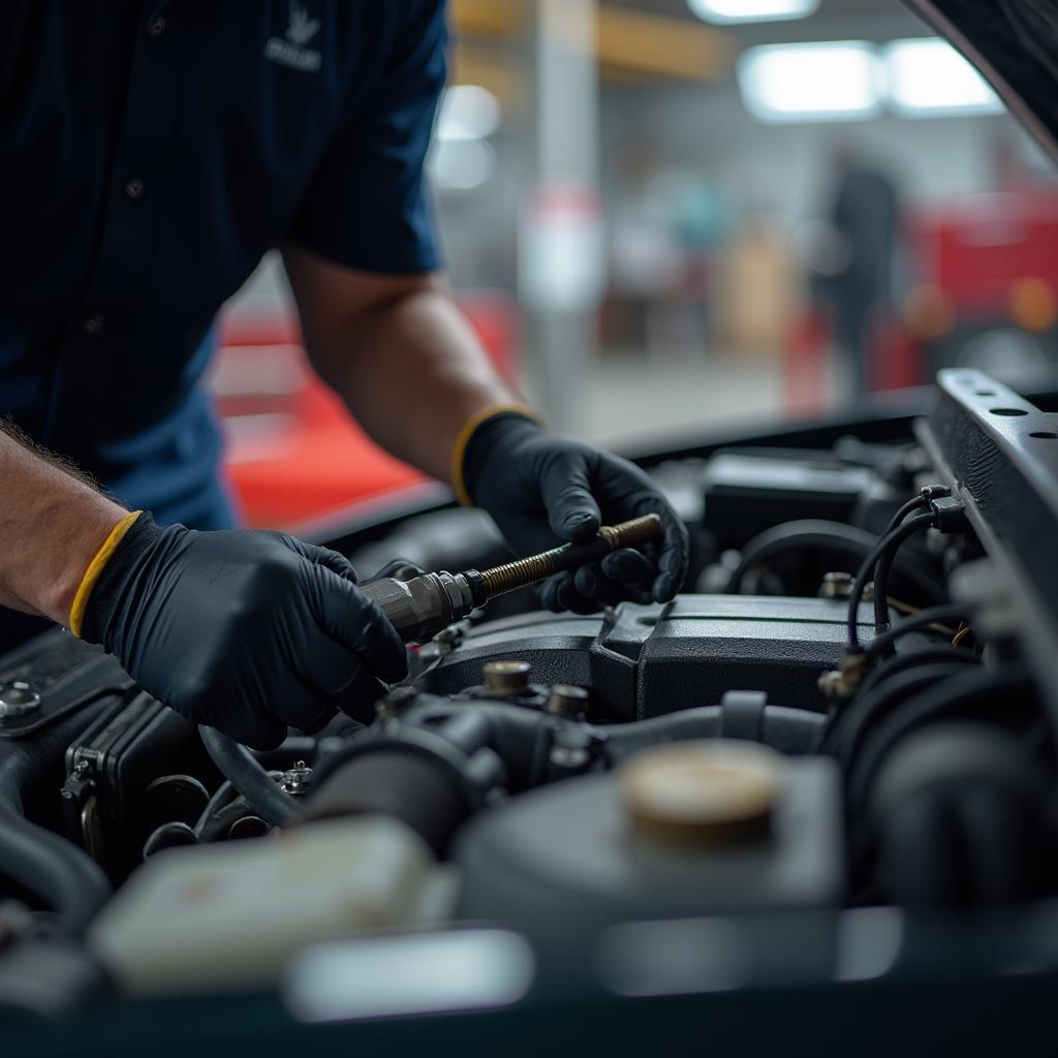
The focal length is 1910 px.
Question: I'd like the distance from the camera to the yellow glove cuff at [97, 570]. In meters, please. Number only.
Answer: 1.131

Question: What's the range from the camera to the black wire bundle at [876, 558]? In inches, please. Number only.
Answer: 42.3

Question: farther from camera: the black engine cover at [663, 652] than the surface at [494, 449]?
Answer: no

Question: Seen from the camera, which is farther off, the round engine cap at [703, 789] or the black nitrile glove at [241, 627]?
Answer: black nitrile glove

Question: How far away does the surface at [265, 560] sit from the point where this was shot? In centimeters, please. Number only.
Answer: 106.9

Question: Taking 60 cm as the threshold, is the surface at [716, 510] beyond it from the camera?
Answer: yes

